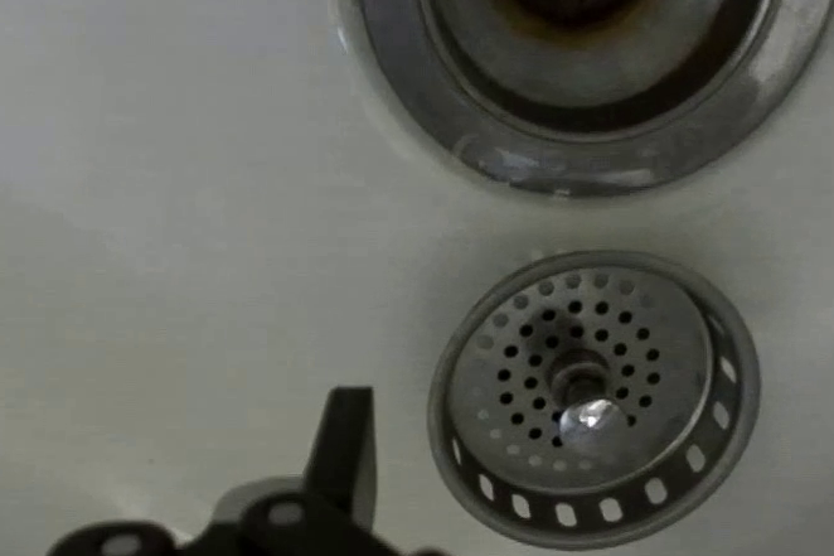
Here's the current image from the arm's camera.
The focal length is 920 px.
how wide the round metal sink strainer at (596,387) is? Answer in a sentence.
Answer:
The round metal sink strainer at (596,387) has a width of 3.3 in.
